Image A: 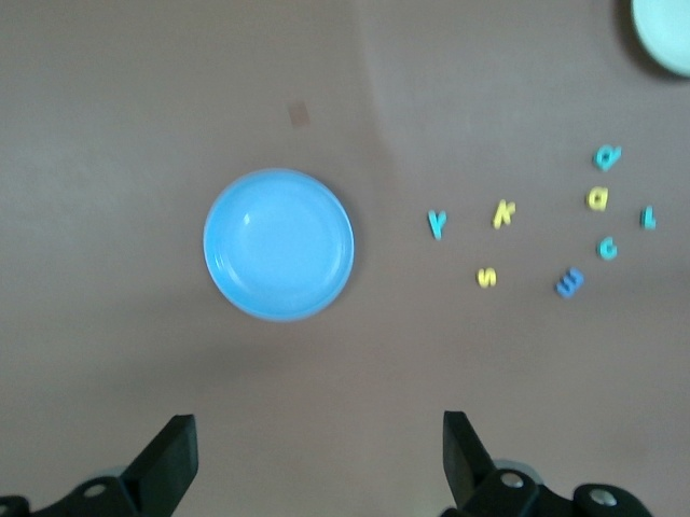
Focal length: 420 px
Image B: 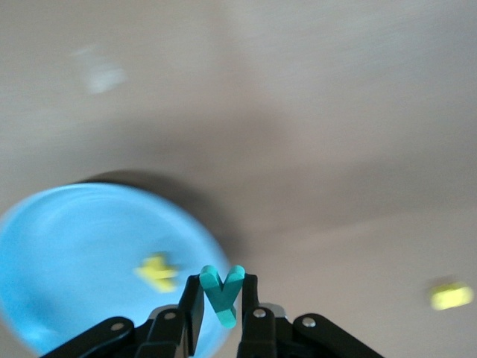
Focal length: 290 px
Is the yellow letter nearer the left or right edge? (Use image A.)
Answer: right
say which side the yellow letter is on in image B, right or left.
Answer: left
